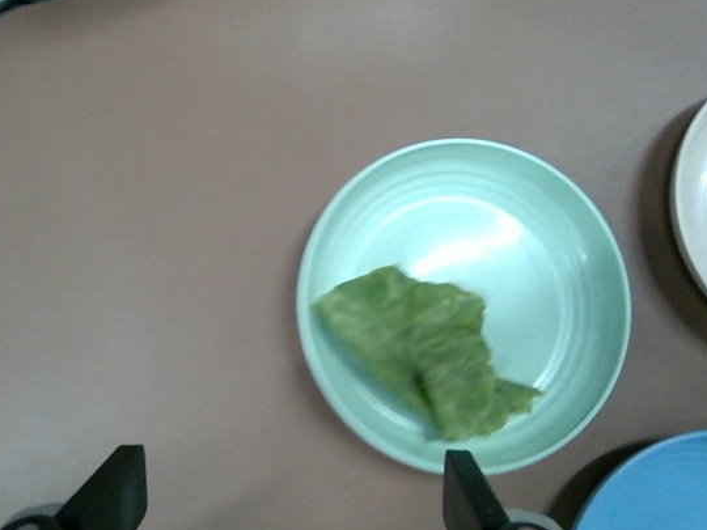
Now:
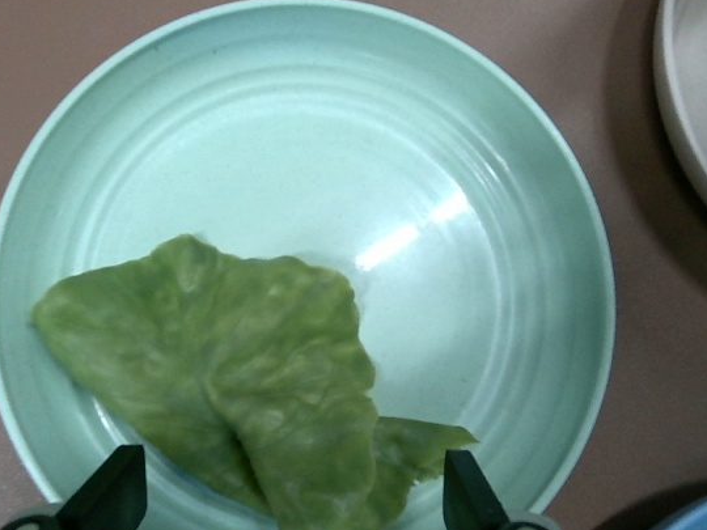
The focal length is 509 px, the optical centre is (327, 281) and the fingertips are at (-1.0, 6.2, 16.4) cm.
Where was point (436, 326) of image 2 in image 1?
[525, 330]
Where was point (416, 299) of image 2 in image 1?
[515, 313]
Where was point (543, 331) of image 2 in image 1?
[586, 340]
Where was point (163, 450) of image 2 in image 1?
[380, 381]
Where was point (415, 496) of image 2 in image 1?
[510, 420]
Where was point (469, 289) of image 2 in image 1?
[545, 311]
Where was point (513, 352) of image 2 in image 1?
[568, 350]
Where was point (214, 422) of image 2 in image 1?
[408, 369]
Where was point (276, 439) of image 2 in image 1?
[445, 380]
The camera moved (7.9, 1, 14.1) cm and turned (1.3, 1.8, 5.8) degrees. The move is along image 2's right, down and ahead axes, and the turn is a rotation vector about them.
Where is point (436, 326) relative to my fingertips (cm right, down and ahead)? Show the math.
Match in image 1: (525, 330)
Lens distortion: small
With the camera's turn undone = (525, 330) rotated by (-1.3, -1.8, -5.8) degrees = (512, 322)
Shift in x = 512 - 436 = 76 px
Pixels from centre = 512 - 327 = 185 px
Depth = (focal length * move right - pixels from centre * move ahead) / shift = (509 * 7.9 - 185 * 14.1) / 76 = (4021.1 - 2608.5) / 76 = 1412.6 / 76 = 18.6 cm
Right of the camera = (x - centre x) * depth / focal length = (436 - 327) * 18.6 / 509 = 4.0 cm
Down from the camera = (y - centre y) * depth / focal length = (326 - 281) * 18.6 / 509 = 1.6 cm
Offset = (right, down, depth) - fingertips = (4.0, 1.6, 18.6) - (-1.0, 6.2, 16.4) = (5.0, -4.6, 2.2) cm
Between the fingers? no
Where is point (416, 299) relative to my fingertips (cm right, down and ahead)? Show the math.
Match in image 1: (515, 313)
Lens distortion: small
With the camera's turn undone = (515, 313) rotated by (-1.3, -1.8, -5.8) degrees = (500, 306)
Shift in x = 500 - 416 = 84 px
Pixels from centre = 500 - 327 = 173 px
Depth = (focal length * move right - pixels from centre * move ahead) / shift = (509 * 7.9 - 173 * 14.1) / 84 = (4021.1 - 2439.3) / 84 = 1581.8 / 84 = 18.8 cm
Right of the camera = (x - centre x) * depth / focal length = (416 - 327) * 18.8 / 509 = 3.3 cm
Down from the camera = (y - centre y) * depth / focal length = (299 - 281) * 18.8 / 509 = 0.7 cm
Offset = (right, down, depth) - fingertips = (3.3, 0.7, 18.8) - (-1.0, 6.2, 16.4) = (4.3, -5.5, 2.4) cm
Between the fingers? no
